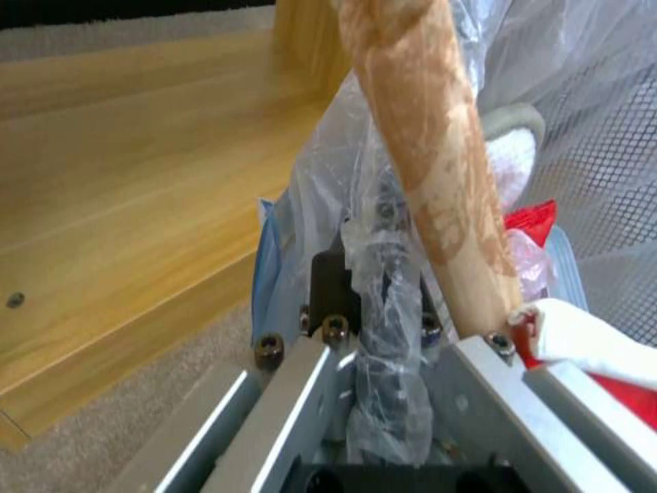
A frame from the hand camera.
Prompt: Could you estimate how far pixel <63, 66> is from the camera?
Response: 49.4 cm

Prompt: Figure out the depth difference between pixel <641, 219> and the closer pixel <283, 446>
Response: 13.8 cm

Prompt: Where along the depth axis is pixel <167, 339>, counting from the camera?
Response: 42.2 cm

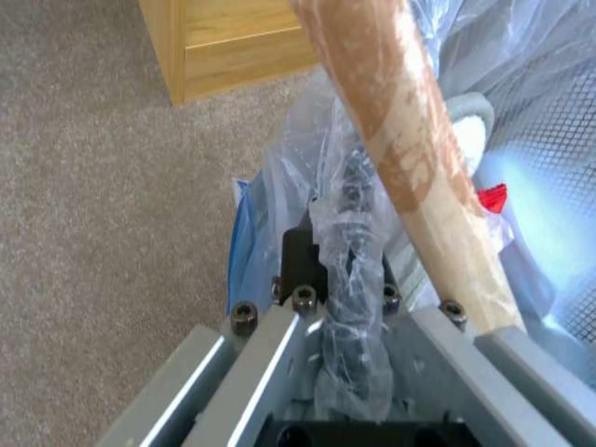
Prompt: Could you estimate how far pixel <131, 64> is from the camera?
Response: 45.7 cm

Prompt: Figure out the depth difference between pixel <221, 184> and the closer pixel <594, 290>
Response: 25.5 cm

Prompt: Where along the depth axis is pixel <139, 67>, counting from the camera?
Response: 46.0 cm

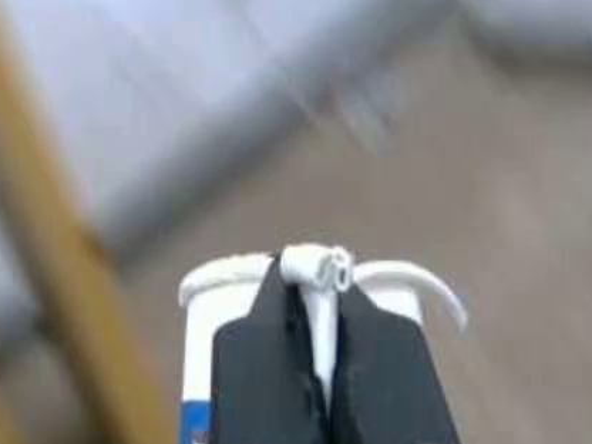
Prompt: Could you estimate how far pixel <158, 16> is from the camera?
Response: 122.3 cm

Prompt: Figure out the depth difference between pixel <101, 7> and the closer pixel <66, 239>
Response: 69.9 cm

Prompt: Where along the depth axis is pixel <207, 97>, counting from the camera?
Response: 129.7 cm

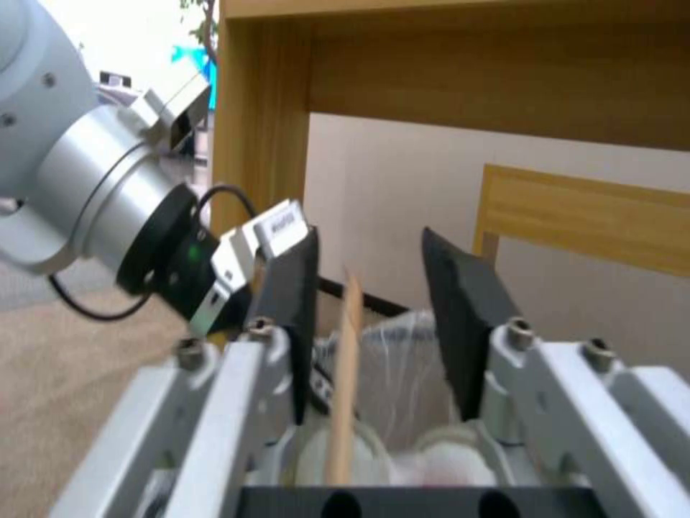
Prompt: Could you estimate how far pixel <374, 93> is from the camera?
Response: 103.8 cm

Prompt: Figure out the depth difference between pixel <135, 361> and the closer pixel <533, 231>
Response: 31.8 cm

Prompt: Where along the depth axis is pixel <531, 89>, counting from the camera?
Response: 84.9 cm

